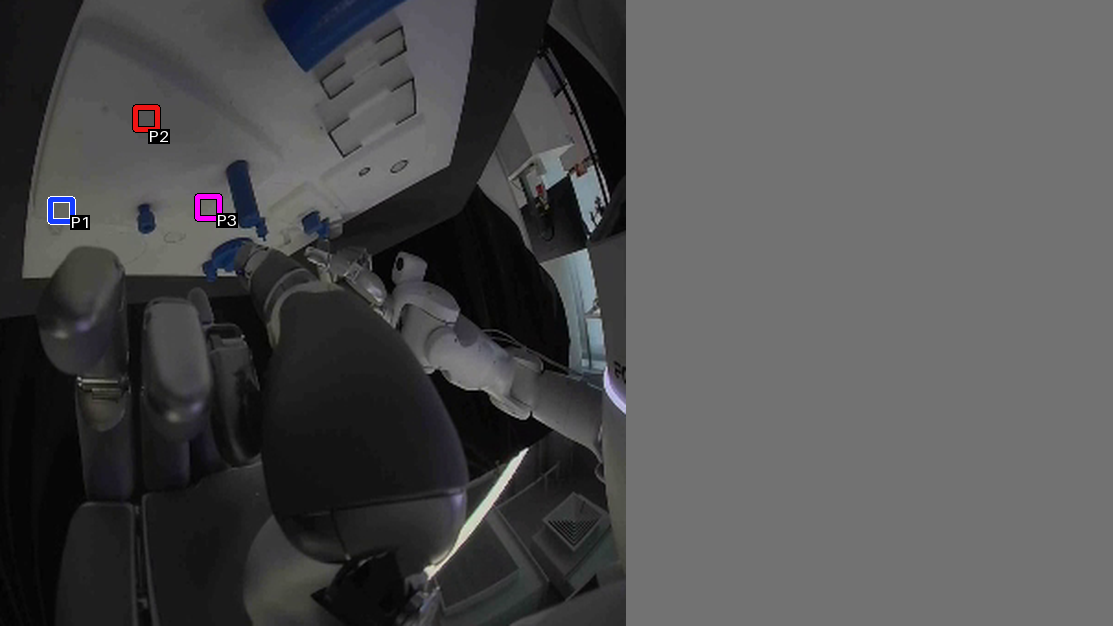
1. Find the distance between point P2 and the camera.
0.088 meters.
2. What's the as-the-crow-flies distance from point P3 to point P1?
0.115 meters.
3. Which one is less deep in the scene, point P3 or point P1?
Point P1.
